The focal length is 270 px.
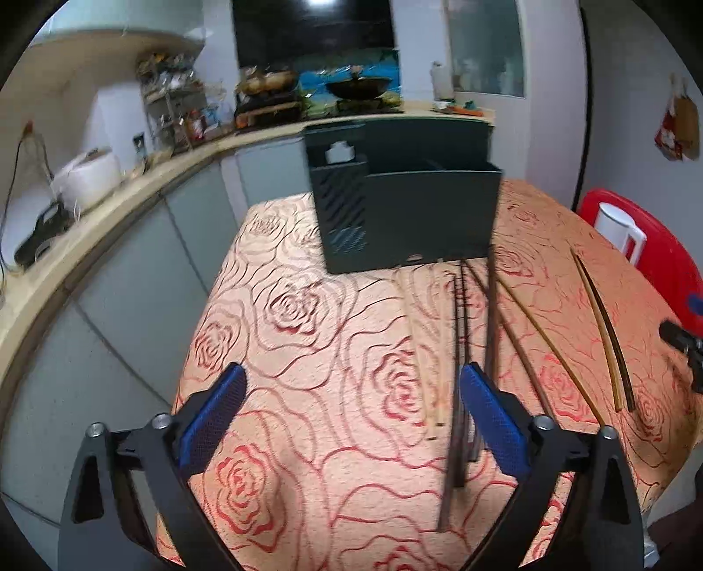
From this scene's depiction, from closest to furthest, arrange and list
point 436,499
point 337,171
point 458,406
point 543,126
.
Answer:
1. point 436,499
2. point 458,406
3. point 337,171
4. point 543,126

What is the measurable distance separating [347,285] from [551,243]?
323mm

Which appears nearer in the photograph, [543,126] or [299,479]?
[299,479]

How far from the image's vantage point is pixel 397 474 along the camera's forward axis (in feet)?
0.48

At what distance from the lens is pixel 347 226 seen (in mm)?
276

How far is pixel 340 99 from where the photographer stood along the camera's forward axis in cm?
108.4

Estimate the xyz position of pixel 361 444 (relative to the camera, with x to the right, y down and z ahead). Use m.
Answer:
(0.007, 0.107, 0.168)

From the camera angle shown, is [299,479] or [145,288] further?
[145,288]

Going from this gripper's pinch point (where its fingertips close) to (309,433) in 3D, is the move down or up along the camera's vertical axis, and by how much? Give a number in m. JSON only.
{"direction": "down", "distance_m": 0.069}

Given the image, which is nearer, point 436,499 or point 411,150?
point 436,499

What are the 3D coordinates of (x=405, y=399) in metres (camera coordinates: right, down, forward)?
(0.041, 0.082, 0.190)

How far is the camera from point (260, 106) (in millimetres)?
960

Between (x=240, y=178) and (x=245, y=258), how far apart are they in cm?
87.5

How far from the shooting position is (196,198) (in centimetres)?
81.7

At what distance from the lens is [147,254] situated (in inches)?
22.22

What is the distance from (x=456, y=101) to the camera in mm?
1167

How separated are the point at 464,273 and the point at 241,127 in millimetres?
1538

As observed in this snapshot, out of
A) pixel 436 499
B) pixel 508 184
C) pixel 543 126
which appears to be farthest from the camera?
pixel 543 126

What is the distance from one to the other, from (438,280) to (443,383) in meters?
0.13

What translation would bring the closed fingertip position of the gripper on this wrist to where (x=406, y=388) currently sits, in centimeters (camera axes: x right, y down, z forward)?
(4.3, 4.0, 6.8)

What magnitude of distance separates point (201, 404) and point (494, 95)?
1331mm

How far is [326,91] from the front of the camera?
1247 millimetres

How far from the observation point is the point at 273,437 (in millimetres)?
175

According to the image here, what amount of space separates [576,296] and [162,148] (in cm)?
155.9

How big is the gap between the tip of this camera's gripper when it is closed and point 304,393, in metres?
0.09

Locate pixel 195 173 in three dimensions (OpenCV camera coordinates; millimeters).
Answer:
(-564, -426, 796)

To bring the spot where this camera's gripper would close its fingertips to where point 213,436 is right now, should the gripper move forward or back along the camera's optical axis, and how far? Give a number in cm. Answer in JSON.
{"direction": "back", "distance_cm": 5.5}
